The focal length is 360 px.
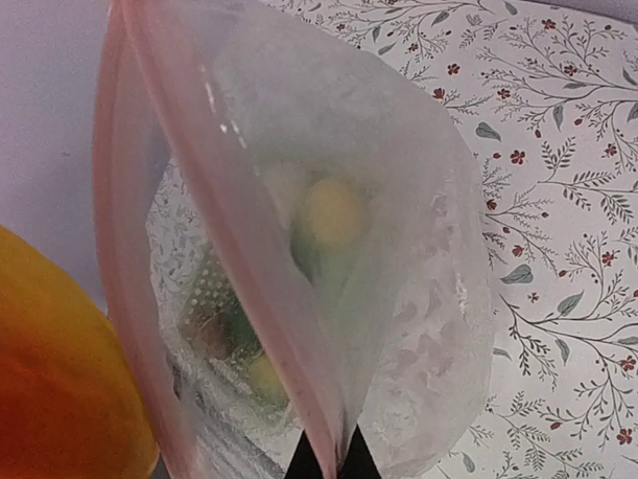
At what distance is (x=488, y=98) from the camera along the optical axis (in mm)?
356

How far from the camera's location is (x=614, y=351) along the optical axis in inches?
9.68

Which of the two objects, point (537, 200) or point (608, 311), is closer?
point (608, 311)

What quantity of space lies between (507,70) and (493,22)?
8.2 centimetres

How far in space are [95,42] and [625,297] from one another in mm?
871

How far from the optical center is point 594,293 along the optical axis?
268 mm

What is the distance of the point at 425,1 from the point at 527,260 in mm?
385

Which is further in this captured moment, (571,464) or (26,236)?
(26,236)

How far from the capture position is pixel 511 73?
1.128 feet

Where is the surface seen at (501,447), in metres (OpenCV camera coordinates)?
(0.184, 0.211, 0.287)

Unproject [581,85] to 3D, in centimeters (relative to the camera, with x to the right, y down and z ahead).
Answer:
(29.2, -17.1, 29.6)

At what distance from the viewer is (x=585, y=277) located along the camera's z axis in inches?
10.86

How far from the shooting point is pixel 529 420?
278 millimetres

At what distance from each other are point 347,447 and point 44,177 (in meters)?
0.714

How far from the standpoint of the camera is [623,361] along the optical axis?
238 mm

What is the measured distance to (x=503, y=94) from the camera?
346 millimetres

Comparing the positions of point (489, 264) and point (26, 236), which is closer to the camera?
point (489, 264)
